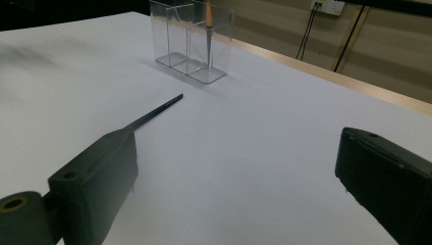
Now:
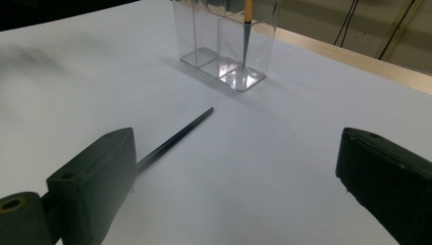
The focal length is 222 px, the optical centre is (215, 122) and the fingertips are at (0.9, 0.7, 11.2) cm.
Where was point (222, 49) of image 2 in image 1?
[191, 53]
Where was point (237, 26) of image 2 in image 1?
[202, 35]
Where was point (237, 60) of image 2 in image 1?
[203, 62]
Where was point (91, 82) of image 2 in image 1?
[79, 75]
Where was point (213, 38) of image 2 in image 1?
[183, 45]
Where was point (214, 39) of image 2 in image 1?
[184, 46]
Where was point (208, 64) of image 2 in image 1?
[179, 64]
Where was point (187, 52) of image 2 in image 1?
[162, 55]
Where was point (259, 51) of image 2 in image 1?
[220, 55]
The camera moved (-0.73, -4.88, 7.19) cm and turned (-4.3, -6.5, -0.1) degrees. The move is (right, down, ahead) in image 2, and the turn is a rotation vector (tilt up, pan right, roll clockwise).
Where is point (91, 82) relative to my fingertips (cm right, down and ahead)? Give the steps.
Match in image 1: (79, 75)
Lens distortion: small
Without the rotation = (79, 75) rotated by (4.3, 6.5, 0.1) degrees = (110, 60)
Disparity in y = 60 - 82 = -22 px
Pixels from centre = 60 - 122 = -62 px
Depth = (focal length * move down - pixels from centre * move ahead) / disparity = (222 * (-4.88) - (-62) * 7.19) / (-22) = (-1083.36 - (-445.78)) / (-22) = -637.58 / (-22) = 29.0 cm
Right of the camera ~ -16.4 cm
Down from the camera ~ -5.2 cm
From the fingertips = (right, down, depth) - fingertips = (-16.4, -5.2, 29.0) - (0.9, 0.7, 11.2) = (-17.3, -5.9, 17.8) cm
Would the fingertips close on that exact spot? no
